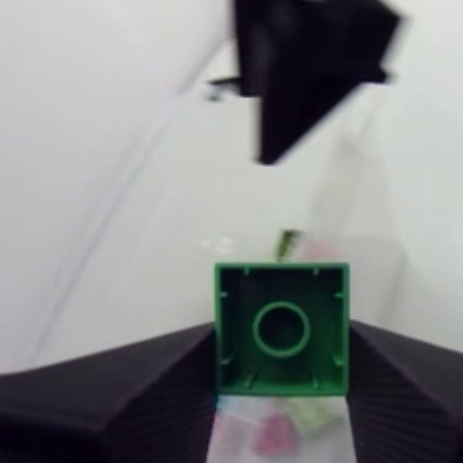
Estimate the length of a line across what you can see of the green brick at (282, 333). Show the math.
Physical span ≈ 3.4 cm
Edge pixels: (282, 264), (282, 395)
Span in pixels = 395 - 264 = 131 px
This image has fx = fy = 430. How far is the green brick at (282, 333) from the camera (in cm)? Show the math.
Distance = focal length × physical span / span in pixels = 430 × 3.4 / 131 = 11.2 cm
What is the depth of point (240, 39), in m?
0.238
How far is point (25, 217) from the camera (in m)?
0.547
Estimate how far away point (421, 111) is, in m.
0.456
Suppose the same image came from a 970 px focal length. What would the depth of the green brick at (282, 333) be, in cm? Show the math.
Distance = focal length × physical span / span in pixels = 970 × 3.4 / 131 = 25.2 cm
